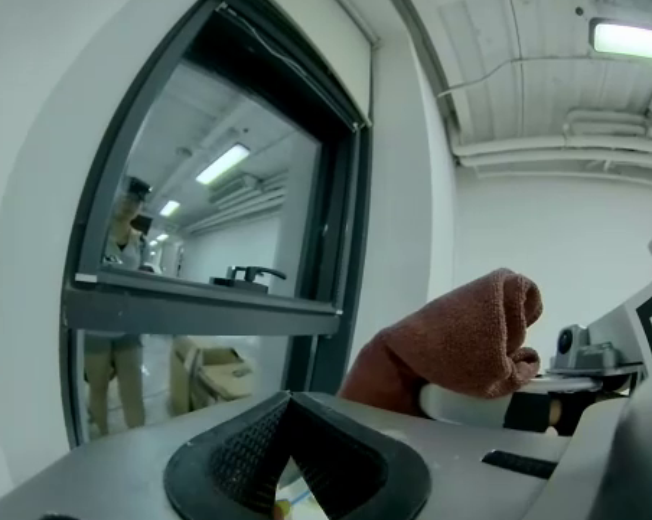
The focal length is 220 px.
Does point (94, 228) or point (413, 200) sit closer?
point (94, 228)

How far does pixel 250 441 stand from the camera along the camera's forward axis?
64 millimetres

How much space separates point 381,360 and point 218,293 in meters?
0.39

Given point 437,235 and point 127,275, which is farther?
point 437,235

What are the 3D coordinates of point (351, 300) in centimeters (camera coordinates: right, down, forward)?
(8.9, 13.9, 75.1)

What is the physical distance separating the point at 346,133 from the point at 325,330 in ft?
2.59

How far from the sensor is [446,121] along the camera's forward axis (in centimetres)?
180.7

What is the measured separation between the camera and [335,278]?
759mm

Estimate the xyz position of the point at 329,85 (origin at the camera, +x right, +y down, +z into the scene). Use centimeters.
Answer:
(3.5, -61.9, 68.5)

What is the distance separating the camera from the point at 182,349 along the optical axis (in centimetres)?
141.7

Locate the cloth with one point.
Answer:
(459, 344)

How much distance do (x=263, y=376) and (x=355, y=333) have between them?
0.51 meters

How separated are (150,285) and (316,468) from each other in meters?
0.38

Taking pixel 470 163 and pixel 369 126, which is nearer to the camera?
pixel 369 126

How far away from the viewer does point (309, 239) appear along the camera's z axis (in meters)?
0.88

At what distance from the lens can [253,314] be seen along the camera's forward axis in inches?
19.19

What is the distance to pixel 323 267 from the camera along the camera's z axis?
0.80m

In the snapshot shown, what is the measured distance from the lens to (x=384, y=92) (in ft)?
2.98
